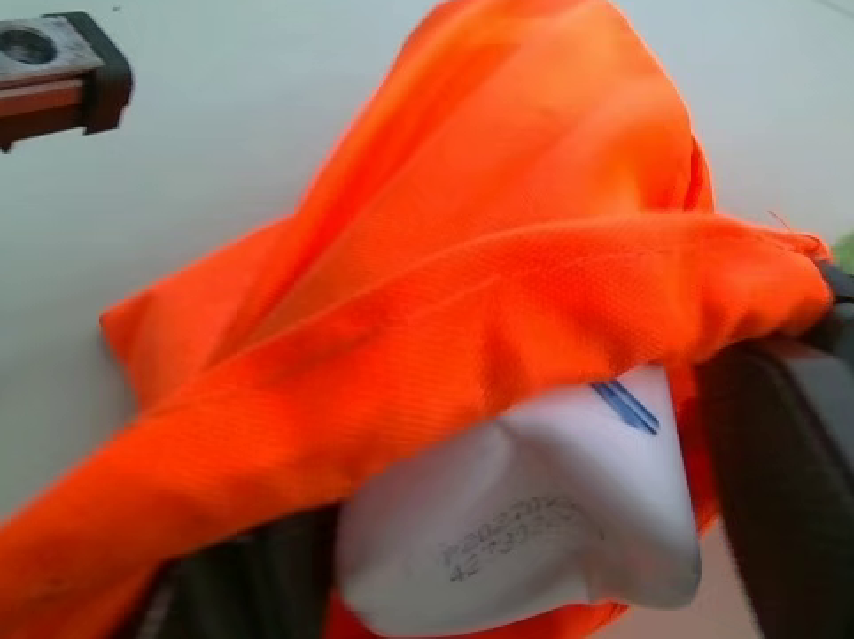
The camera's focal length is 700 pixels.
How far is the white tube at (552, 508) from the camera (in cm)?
7.4
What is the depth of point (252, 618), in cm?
6.5
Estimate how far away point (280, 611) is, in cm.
6.6
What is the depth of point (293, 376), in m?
0.061
